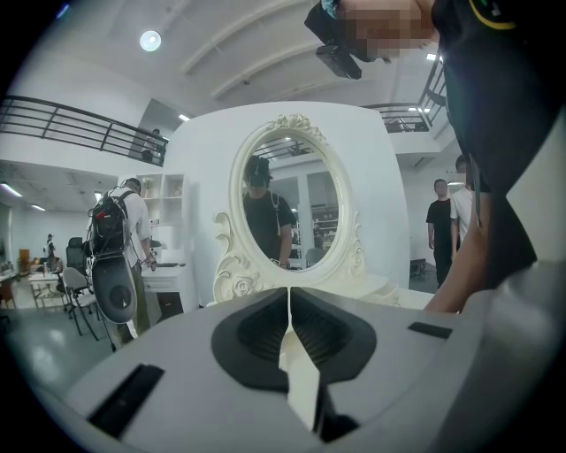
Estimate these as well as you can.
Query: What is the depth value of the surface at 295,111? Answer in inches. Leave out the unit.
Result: 41.4
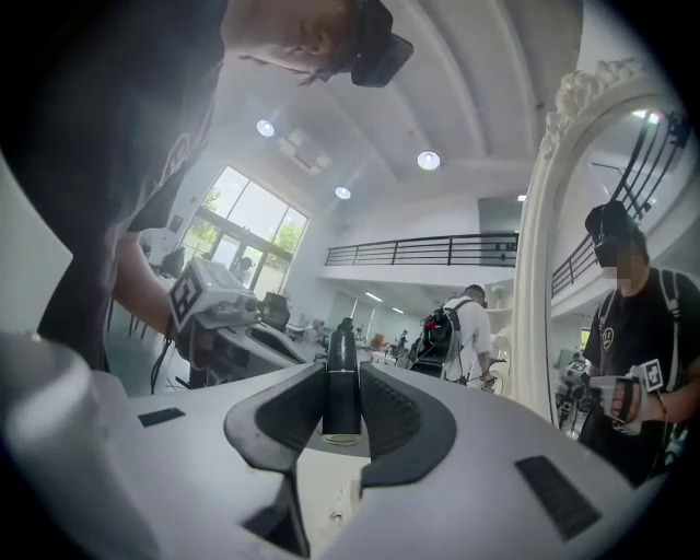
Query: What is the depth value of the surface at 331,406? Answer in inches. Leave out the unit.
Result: 3.6
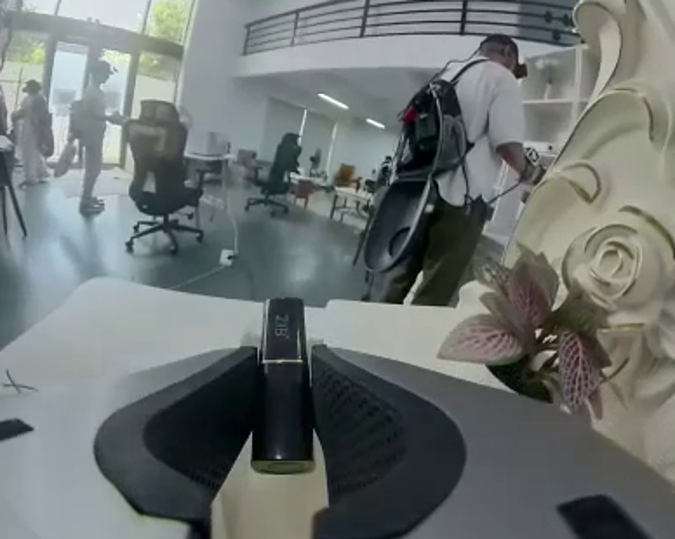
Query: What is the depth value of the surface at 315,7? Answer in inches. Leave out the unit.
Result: 116.9
